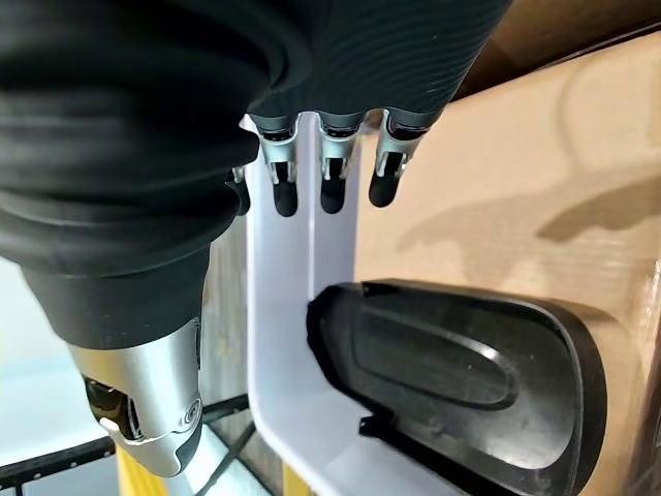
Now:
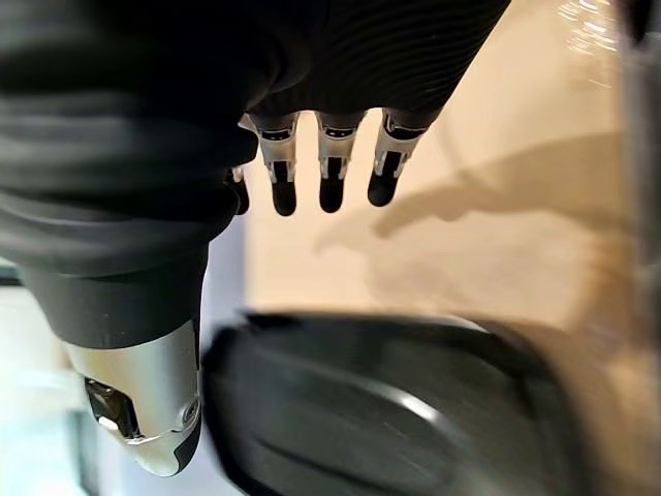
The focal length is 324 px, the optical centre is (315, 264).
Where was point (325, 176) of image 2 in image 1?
on the gripper
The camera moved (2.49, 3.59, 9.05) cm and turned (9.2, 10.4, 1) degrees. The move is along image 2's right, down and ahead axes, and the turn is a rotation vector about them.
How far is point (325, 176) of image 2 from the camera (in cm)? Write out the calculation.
Match in image 1: it moves with the camera, so can't triangulate
Depth ≈ 15.6 cm
